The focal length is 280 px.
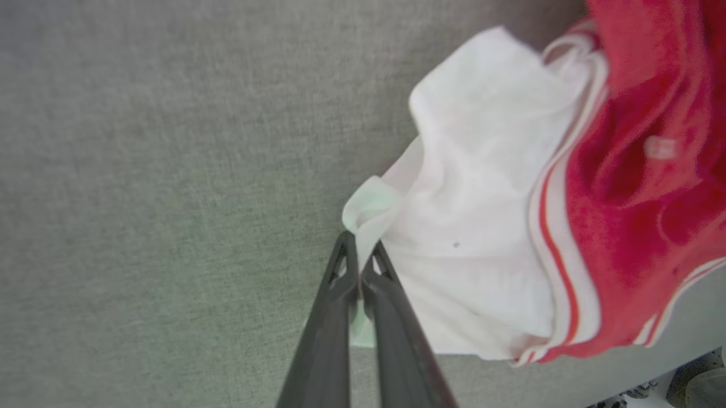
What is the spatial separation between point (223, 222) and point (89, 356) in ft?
0.255

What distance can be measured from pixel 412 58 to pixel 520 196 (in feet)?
0.232

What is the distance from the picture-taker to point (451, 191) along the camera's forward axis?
10.6 cm

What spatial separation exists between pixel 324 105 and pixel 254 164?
3.1 centimetres

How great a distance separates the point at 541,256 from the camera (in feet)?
0.388

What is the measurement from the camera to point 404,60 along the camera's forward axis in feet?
0.304

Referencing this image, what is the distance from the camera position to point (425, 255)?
11.0 centimetres

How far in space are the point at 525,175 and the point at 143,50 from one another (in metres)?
0.142

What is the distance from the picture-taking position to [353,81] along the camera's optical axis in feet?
0.302

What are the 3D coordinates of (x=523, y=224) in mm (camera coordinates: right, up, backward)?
(69, -12, -117)

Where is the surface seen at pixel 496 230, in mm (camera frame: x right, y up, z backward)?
(56, -14, -115)

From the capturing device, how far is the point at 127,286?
9.6 cm

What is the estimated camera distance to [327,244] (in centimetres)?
10.2

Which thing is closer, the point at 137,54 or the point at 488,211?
the point at 137,54

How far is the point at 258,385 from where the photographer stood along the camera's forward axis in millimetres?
115

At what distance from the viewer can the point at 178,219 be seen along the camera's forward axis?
9.3cm

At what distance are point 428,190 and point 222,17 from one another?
89 millimetres

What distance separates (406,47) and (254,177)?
6.7cm

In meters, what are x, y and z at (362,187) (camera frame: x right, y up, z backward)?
(0.000, 0.003, -0.098)
